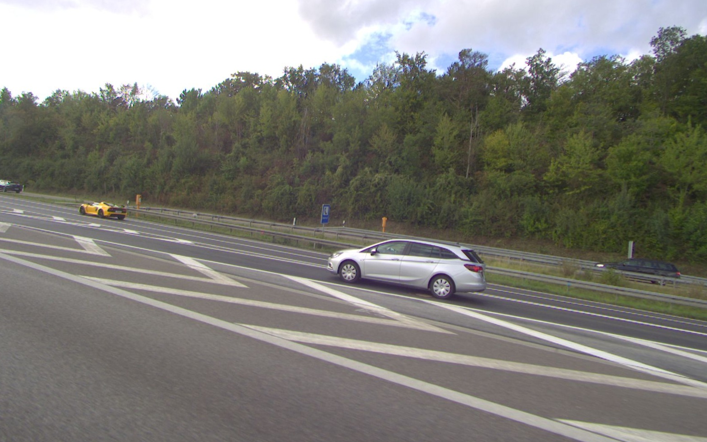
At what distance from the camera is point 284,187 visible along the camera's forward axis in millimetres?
49390

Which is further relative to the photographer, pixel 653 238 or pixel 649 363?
pixel 653 238

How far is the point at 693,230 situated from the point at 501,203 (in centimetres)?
1406

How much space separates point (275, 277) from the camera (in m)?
12.2

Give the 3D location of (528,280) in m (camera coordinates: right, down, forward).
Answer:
(9.62, 3.17, 25.35)

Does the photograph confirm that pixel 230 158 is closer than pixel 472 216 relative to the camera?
No

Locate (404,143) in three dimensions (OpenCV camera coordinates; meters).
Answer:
(5.39, -7.92, 48.06)

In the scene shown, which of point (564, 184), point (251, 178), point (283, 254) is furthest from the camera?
point (251, 178)

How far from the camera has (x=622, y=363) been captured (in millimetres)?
7525

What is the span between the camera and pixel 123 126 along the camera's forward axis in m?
72.0

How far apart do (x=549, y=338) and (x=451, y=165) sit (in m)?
38.4

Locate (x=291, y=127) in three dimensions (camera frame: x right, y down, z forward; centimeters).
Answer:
(-811, -1168, 5789)

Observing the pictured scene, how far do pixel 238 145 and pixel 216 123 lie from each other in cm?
656

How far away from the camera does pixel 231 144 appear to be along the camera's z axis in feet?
211

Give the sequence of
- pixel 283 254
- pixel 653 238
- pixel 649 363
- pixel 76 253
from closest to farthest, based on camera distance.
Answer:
pixel 649 363
pixel 76 253
pixel 283 254
pixel 653 238

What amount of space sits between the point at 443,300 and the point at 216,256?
8.04 m

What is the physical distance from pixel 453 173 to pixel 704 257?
20.7m

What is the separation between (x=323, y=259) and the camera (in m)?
21.5

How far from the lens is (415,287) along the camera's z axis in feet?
40.9

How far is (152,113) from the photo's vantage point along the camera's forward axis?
248 ft

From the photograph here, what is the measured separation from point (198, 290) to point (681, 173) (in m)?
47.4

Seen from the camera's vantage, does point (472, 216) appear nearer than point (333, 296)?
No

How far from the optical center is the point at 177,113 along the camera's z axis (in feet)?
247
